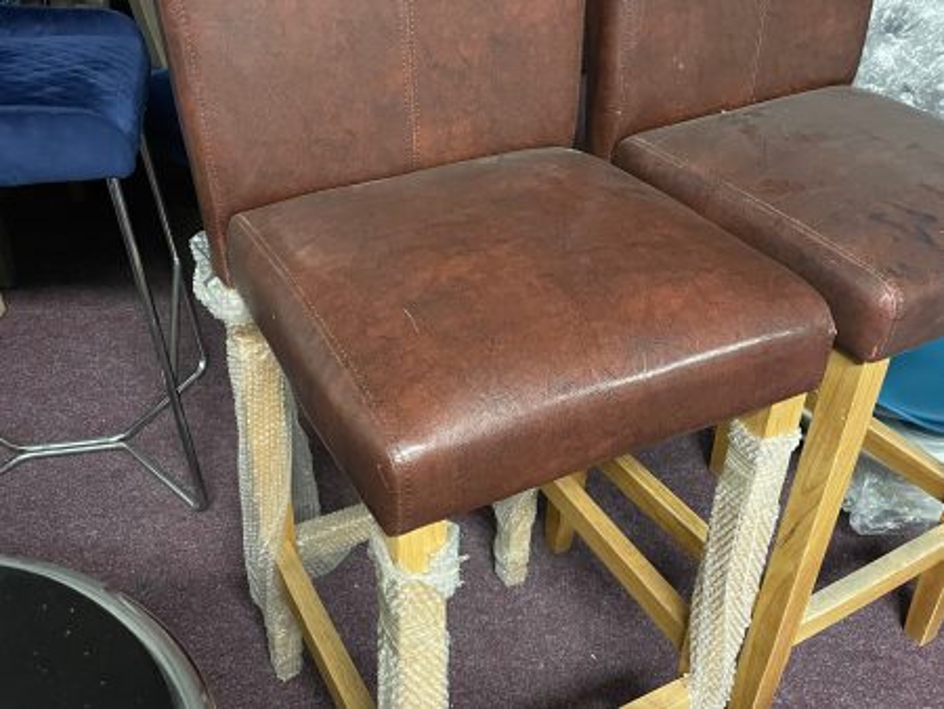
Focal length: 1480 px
- width across the wooden footrest bar @ column 621, row 559: 0.03 m
- viewer distance to the plastic wrap on stool leg @ column 259, row 458: 1.41 m
- the leather seat cushion @ column 512, row 326 end-to-end length: 0.46 m
- distance from camera to the chrome metal chair leg @ column 158, row 347: 1.64 m
- the leather seat cushion @ column 512, row 326 or the wooden footrest bar @ column 621, row 559 in front: the leather seat cushion
